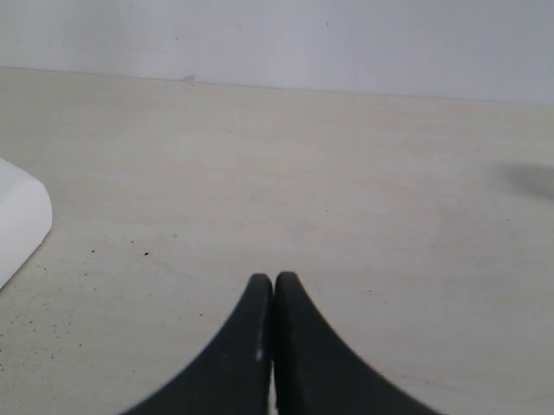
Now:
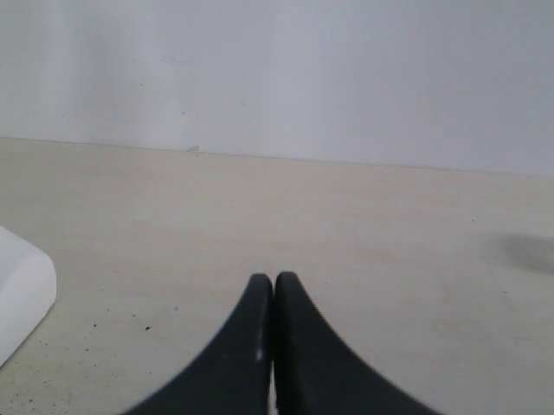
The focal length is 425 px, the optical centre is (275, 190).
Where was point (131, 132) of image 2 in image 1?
[122, 60]
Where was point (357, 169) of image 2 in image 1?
[359, 99]
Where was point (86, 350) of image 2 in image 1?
[86, 274]
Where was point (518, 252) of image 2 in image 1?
[522, 181]
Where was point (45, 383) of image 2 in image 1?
[45, 305]
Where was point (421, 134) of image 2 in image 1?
[428, 61]
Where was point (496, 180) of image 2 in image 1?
[503, 110]
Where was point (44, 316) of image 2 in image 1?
[41, 242]
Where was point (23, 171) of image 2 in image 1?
[12, 101]
